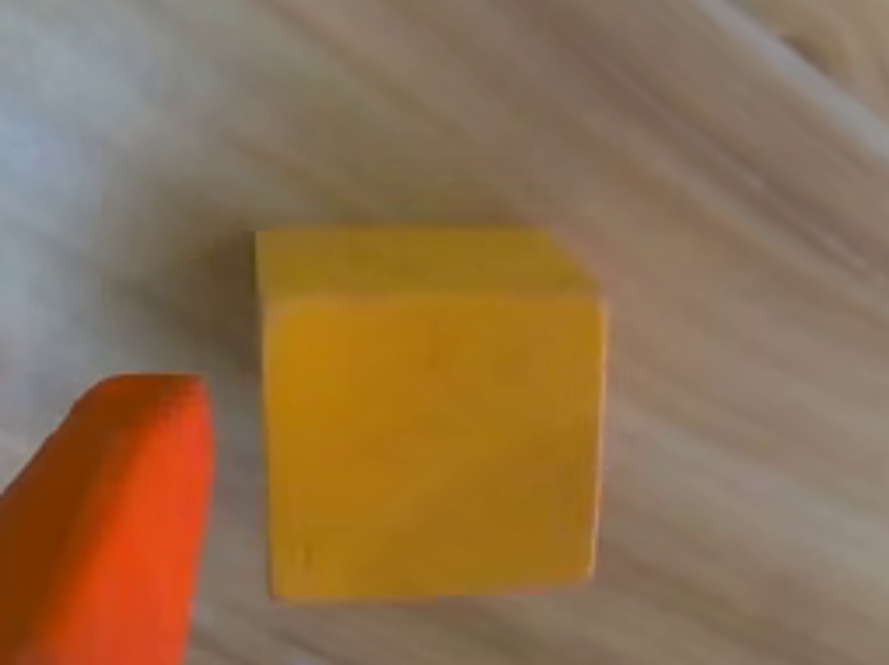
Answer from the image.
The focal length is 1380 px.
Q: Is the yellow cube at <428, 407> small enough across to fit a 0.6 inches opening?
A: no
